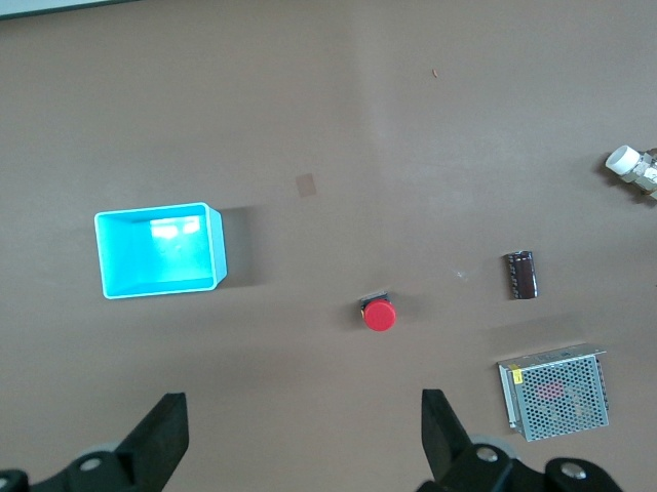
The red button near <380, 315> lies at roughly 48 centimeters from the camera.
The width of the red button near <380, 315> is 4 centimeters.
